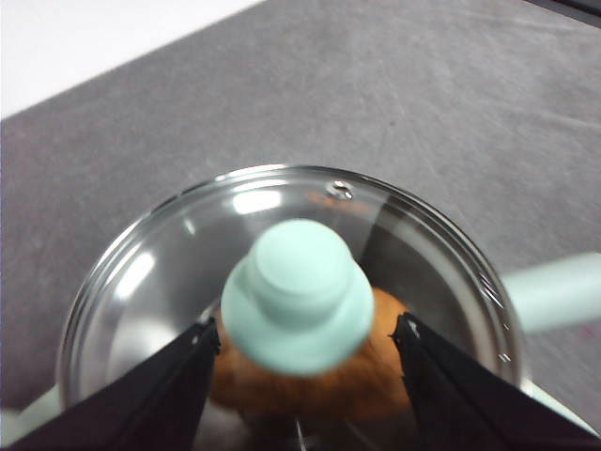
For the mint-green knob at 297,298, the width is 4.3 cm.
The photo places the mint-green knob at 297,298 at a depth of 11.7 cm.
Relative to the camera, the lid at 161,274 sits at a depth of 18.3 cm.
